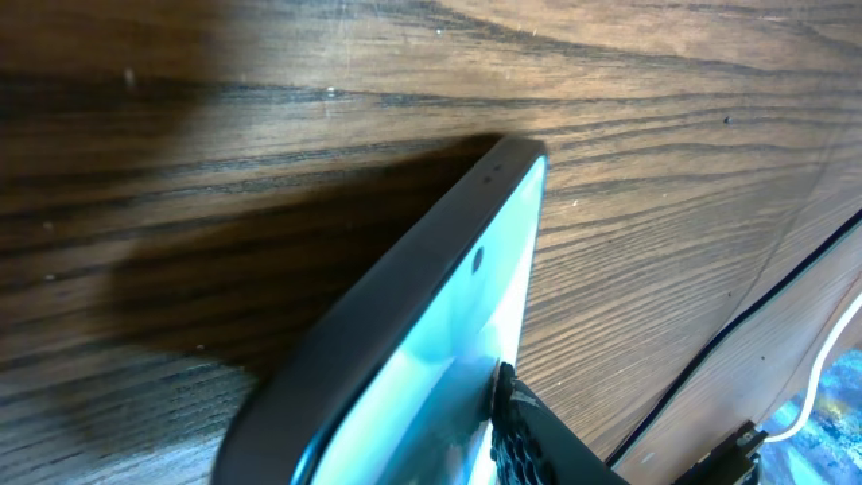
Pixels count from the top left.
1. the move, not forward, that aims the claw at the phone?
0.4 cm right; 3.9 cm up.
